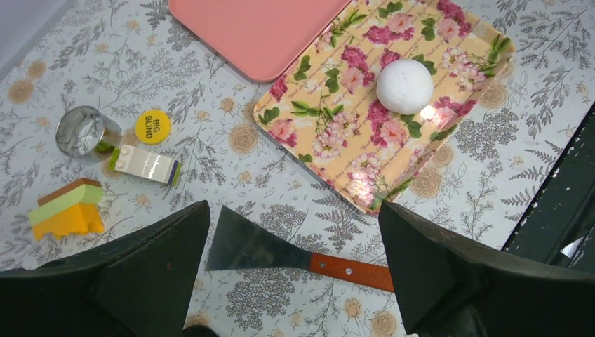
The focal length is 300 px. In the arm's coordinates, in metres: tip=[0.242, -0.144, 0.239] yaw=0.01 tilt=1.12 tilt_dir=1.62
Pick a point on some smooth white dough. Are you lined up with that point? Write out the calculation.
Smooth white dough: at (405, 83)
Spot straight below the gripper: (313, 231)
Error right in the image ≈ 0.113 m
Error up in the image ≈ 0.169 m
Image right, in the arm's axes = (cos(yaw), sin(yaw)) = (cos(0.01), sin(0.01)) = (1.000, 0.010)
Image up, in the arm's axes = (-sin(yaw), cos(yaw)) = (-0.010, 1.000)
Move = error right × image right + error up × image up = 0.113 × (1.000, 0.010) + 0.169 × (-0.010, 1.000) = (0.111, 0.170) m
Target = tip + move = (0.242, -0.144) + (0.111, 0.170) = (0.353, 0.026) m
Length of the move = √(0.111² + 0.170²) = 0.203 m
Lined up (within 0.02 m)? 0.203 ≥ 0.02, so no
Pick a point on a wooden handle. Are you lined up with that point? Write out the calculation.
Wooden handle: at (366, 274)
Spot straight below the gripper: (313, 231)
Error right in the image ≈ 0.060 m
Error up in the image ≈ -0.048 m
Image right, in the arm's axes = (cos(yaw), sin(yaw)) = (cos(0.01), sin(0.01)) = (1.000, 0.010)
Image up, in the arm's axes = (-sin(yaw), cos(yaw)) = (-0.010, 1.000)
Move = error right × image right + error up × image up = 0.060 × (1.000, 0.010) + (-0.048) × (-0.010, 1.000) = (0.060, -0.047) m
Target = tip + move = (0.242, -0.144) + (0.060, -0.047) = (0.302, -0.191) m
Length of the move = √(0.060² + (-0.047)²) = 0.076 m
Lined up (within 0.02 m)? 0.076 ≥ 0.02, so no
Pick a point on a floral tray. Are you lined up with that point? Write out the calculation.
Floral tray: at (366, 147)
Spot straight below the gripper: (313, 231)
Error right in the image ≈ 0.068 m
Error up in the image ≈ 0.104 m
Image right, in the arm's axes = (cos(yaw), sin(yaw)) = (cos(0.01), sin(0.01)) = (1.000, 0.010)
Image up, in the arm's axes = (-sin(yaw), cos(yaw)) = (-0.010, 1.000)
Move = error right × image right + error up × image up = 0.068 × (1.000, 0.010) + 0.104 × (-0.010, 1.000) = (0.067, 0.105) m
Target = tip + move = (0.242, -0.144) + (0.067, 0.105) = (0.309, -0.039) m
Length of the move = √(0.067² + 0.105²) = 0.125 m
Lined up (within 0.02 m)? 0.125 ≥ 0.02, so no
